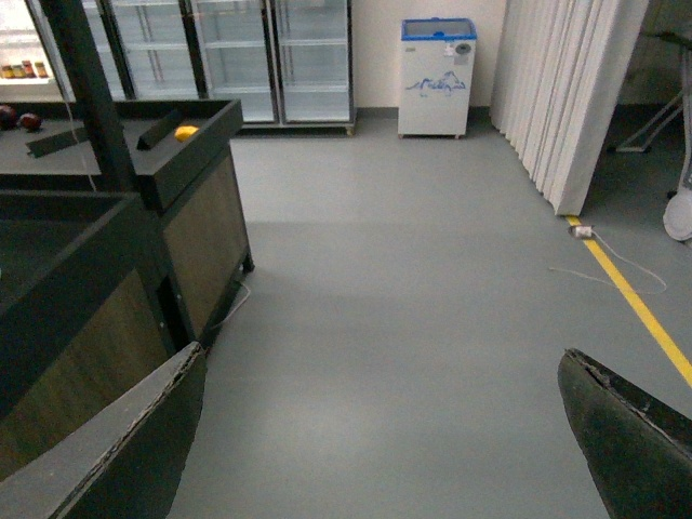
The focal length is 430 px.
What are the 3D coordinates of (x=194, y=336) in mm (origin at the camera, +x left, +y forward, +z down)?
(403, 1138, 191)

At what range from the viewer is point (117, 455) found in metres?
0.067

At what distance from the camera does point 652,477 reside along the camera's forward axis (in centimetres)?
7.4

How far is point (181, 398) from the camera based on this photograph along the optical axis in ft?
0.280

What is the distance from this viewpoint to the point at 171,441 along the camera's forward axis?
8.3 cm

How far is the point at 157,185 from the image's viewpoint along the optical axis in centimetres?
93.2

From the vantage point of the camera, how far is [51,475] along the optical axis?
0.062m

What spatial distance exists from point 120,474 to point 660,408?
9.4cm

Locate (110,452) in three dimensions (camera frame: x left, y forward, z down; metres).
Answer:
(0.036, 0.066, 0.029)

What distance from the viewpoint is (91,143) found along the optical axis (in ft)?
2.754

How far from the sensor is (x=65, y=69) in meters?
0.768

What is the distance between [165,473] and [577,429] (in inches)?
3.36

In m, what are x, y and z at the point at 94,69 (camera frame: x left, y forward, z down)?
(0.467, 0.791, -0.362)

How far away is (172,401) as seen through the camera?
0.082 metres
